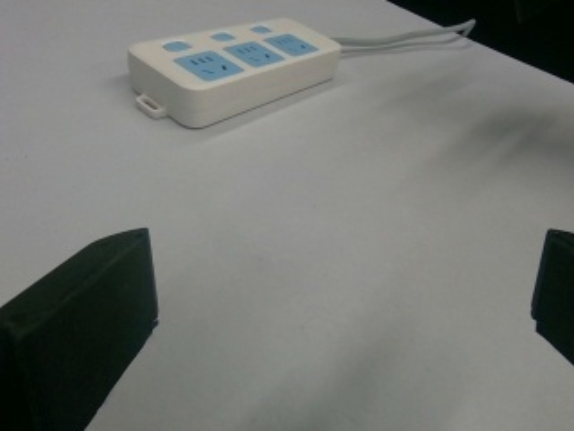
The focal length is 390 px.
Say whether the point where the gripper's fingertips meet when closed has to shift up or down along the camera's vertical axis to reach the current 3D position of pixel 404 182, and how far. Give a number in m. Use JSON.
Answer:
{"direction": "up", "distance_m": 0.028}

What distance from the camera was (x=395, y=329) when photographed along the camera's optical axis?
0.17m

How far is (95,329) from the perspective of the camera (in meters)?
0.07

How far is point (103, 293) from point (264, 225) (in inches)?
5.34

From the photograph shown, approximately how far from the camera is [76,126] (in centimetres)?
23.4

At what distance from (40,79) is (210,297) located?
202 mm

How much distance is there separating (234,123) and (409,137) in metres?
0.14

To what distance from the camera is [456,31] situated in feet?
1.69

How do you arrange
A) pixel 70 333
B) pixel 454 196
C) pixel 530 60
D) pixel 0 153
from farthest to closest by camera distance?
1. pixel 530 60
2. pixel 454 196
3. pixel 0 153
4. pixel 70 333

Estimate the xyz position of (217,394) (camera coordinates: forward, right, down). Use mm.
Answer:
(141, -25, 64)

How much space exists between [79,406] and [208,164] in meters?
0.18

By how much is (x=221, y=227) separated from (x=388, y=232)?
0.09m

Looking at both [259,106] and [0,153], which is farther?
[259,106]

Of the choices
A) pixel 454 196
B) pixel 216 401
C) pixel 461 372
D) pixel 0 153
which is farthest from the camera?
pixel 454 196

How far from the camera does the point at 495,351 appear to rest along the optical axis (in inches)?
6.81

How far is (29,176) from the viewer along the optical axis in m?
0.20

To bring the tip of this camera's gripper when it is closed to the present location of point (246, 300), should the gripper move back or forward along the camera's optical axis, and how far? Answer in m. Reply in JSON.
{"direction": "forward", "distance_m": 0.059}

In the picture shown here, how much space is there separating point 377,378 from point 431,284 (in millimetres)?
62

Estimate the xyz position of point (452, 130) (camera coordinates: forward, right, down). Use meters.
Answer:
(0.318, 0.139, -0.071)

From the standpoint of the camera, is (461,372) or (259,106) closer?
(461,372)

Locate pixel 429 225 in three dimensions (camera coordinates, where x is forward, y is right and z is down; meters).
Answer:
(0.227, 0.085, 0.006)

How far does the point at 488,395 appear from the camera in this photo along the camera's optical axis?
0.515ft

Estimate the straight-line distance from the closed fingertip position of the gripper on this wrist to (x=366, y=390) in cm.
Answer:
7.5

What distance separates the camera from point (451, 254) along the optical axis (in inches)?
8.40

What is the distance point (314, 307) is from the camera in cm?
17.4

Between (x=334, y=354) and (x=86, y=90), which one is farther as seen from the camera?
(x=86, y=90)

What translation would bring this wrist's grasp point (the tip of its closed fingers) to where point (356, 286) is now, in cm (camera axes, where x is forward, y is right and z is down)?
(7.4, 1.7, 2.8)
